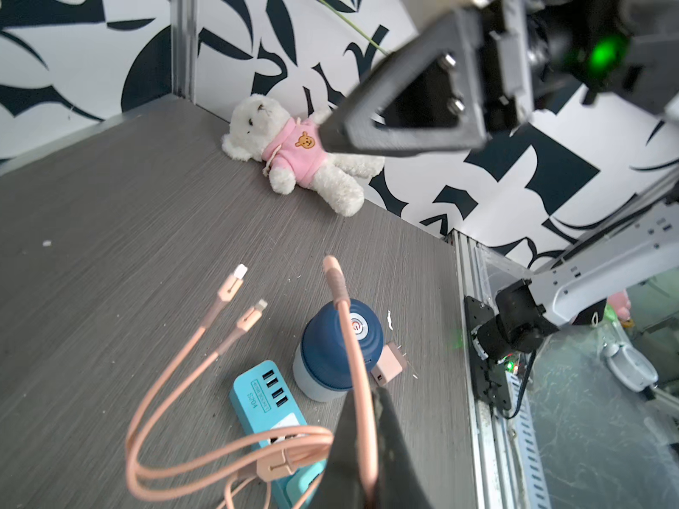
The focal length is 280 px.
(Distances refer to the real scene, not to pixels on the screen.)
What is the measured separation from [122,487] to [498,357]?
51.3 cm

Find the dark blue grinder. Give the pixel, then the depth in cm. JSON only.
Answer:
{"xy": [335, 348], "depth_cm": 28.9}

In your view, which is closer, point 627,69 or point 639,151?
point 627,69

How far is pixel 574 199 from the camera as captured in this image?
62.3cm

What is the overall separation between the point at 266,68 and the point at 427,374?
657 mm

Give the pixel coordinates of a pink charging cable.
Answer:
(335, 281)

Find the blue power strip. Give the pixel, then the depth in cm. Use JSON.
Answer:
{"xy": [265, 406], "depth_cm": 31.0}

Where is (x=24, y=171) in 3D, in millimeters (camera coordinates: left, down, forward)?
(413, -103, 409)

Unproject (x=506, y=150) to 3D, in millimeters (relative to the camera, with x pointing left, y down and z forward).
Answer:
(-371, -215, 593)

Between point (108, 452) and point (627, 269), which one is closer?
point (108, 452)

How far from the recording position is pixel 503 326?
0.46 m

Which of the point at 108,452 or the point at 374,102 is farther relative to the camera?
the point at 108,452

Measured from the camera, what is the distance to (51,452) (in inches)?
10.41

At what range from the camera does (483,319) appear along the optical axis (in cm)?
55.9

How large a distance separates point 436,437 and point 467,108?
15.99 inches

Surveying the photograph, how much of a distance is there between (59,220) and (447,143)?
471 millimetres

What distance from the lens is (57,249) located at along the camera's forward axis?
36.4 centimetres

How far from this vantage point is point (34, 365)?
29.4cm

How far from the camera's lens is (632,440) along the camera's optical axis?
52.9 cm

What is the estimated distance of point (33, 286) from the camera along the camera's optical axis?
33.3 centimetres
